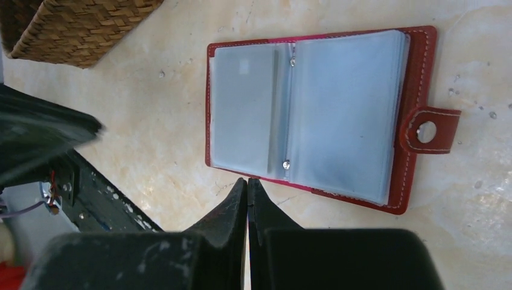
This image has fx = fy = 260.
Suppose the photo fades out column by column, beginning on the left. Is the wicker basket @ (57, 31) gone before the middle of the picture?
yes
Which direction, left or right, would you tug the red card holder @ (443, 117) to get it nearer the middle of the image?
left
